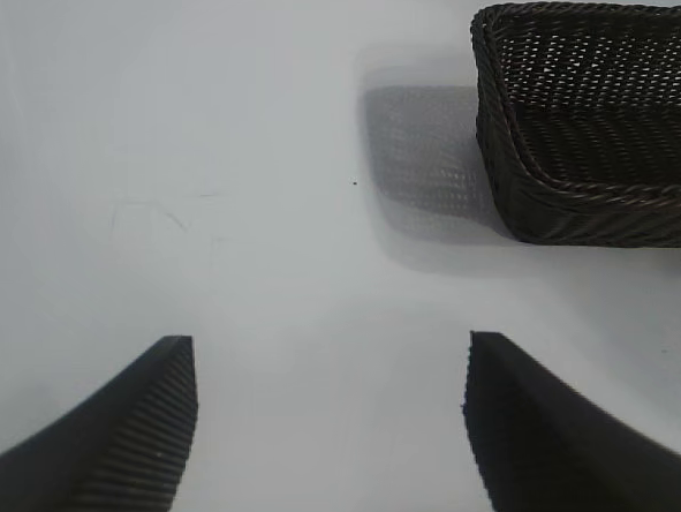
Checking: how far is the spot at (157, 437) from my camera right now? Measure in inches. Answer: 3.8 inches
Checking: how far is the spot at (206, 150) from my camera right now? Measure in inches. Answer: 18.9 inches
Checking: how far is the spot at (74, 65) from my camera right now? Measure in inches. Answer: 20.8 inches
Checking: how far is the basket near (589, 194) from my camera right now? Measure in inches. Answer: 14.0 inches
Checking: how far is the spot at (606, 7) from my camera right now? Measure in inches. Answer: 18.1 inches
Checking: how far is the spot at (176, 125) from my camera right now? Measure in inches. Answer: 19.5 inches
